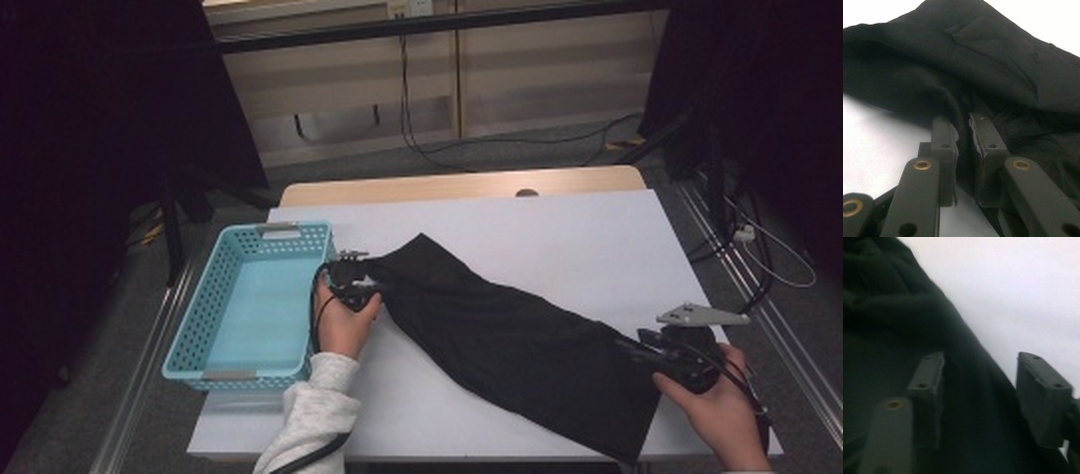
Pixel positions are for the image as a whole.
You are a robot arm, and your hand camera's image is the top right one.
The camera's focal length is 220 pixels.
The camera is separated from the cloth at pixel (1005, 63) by 5.4 inches.
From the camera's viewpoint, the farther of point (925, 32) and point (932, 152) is point (925, 32).
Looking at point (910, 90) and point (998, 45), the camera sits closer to point (910, 90).
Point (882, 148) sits 4.6 inches from the camera.
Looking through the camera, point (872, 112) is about 4.2 inches away.
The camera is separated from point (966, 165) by 3.9 inches.
